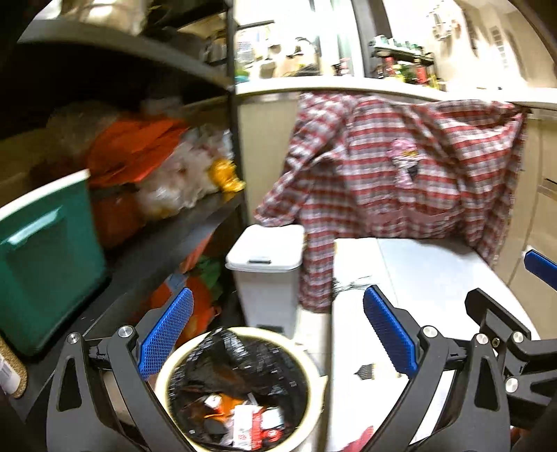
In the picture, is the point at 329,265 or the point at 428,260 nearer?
the point at 428,260

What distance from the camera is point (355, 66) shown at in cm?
100.0

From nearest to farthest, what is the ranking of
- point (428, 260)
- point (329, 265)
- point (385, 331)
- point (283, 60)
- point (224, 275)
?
point (385, 331)
point (428, 260)
point (329, 265)
point (224, 275)
point (283, 60)

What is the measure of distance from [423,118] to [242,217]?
676mm

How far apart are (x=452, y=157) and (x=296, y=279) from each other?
58.5 cm

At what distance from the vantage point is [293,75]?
847 mm

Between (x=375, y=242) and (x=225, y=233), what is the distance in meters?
0.522

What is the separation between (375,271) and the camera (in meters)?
0.493

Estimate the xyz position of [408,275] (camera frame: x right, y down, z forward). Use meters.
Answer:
(0.325, 0.124, 0.461)

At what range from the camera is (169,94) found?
510 millimetres

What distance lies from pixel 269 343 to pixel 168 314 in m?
0.333

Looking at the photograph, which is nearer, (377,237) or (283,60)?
(377,237)

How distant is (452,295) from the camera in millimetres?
364

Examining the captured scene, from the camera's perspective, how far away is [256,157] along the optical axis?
2.234 ft

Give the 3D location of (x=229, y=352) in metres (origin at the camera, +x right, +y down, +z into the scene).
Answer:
(-0.088, 0.226, 0.330)

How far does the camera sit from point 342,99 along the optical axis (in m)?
0.562

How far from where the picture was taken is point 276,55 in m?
0.979

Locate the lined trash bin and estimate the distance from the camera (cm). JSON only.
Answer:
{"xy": [240, 389], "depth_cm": 37.3}
